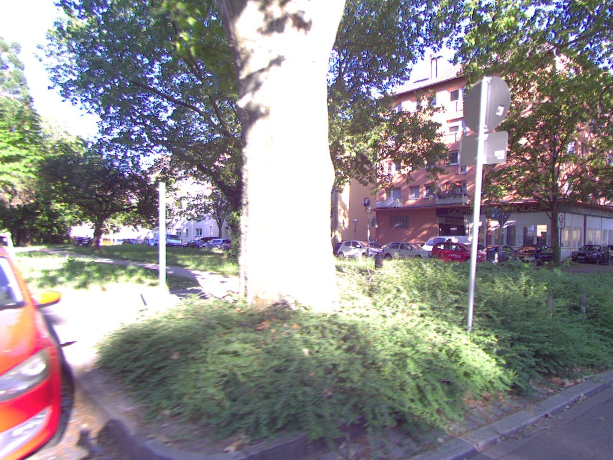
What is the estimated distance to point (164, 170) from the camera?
37657 mm

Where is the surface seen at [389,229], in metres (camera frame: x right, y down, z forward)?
(8.70, -0.05, 48.11)

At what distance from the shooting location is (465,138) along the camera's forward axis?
17.5 ft

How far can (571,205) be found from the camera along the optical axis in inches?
1180

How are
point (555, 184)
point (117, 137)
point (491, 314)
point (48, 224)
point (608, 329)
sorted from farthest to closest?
point (48, 224), point (555, 184), point (117, 137), point (608, 329), point (491, 314)

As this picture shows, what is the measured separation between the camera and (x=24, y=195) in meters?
39.5

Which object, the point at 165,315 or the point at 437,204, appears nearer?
the point at 165,315

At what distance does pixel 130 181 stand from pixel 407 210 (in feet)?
85.3

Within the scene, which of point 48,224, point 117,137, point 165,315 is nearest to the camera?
point 165,315

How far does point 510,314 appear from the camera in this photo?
5.46m

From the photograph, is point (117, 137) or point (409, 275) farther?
point (117, 137)

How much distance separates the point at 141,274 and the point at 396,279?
9927 mm

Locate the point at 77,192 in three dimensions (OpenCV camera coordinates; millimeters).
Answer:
(-16424, -2575, 33871)

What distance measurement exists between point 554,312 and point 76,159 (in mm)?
36963

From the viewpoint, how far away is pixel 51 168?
3386cm

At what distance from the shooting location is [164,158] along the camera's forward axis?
36036mm

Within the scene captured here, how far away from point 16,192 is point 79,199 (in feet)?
17.9

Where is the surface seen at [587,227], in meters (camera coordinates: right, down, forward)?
(23.85, -0.15, 38.58)

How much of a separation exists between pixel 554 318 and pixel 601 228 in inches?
1658

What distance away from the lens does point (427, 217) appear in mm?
44472

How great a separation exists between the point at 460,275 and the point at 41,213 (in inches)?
2039

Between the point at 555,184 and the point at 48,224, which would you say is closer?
the point at 555,184

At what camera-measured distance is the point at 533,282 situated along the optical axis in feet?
24.4
